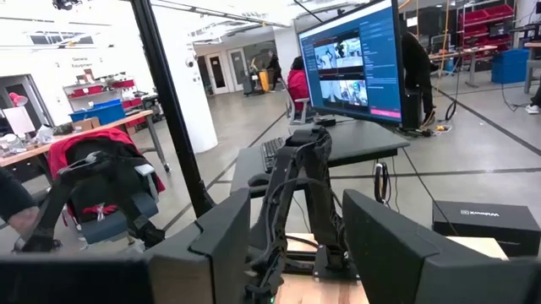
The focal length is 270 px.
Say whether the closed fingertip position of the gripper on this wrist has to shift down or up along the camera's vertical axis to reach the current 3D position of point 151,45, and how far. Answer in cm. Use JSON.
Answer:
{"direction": "up", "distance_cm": 26.5}

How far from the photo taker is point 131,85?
213.47 inches

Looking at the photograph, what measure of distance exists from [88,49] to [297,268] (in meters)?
5.853

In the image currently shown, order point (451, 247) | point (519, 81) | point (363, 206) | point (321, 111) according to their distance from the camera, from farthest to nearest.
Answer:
point (519, 81) → point (321, 111) → point (363, 206) → point (451, 247)

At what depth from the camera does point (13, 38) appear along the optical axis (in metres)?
4.320

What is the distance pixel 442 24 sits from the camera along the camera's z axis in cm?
516.2

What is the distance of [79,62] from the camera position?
492.2cm

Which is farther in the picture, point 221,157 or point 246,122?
point 246,122

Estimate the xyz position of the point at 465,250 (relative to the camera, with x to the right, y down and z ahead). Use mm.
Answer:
(42, 21, 59)

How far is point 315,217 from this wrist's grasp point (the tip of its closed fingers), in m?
0.566

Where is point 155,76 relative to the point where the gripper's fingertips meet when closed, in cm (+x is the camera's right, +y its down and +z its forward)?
(-28.3, -19.9, 53.9)

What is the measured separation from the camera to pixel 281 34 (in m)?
5.628

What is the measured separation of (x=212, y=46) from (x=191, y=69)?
5.449 ft

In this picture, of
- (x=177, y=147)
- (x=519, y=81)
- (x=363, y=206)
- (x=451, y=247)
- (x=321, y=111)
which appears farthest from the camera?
(x=519, y=81)

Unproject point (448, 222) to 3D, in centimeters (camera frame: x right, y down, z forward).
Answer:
(116.4, 46.0, 178.1)

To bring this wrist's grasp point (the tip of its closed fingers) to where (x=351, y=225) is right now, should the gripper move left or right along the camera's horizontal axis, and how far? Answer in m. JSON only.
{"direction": "right", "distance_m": 0.017}

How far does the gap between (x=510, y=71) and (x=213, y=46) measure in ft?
18.400

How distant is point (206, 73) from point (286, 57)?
5.602ft

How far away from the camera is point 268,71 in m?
5.829

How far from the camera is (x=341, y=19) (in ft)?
3.442

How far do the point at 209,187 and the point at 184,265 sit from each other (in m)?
3.364

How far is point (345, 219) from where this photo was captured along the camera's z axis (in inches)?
4.00

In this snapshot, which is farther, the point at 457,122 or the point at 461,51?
the point at 461,51

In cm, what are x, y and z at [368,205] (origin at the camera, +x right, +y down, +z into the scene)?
(3.1, 1.7, 8.7)

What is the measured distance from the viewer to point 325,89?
4.365ft

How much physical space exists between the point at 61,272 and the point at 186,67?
4526mm

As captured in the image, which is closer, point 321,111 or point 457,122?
point 321,111
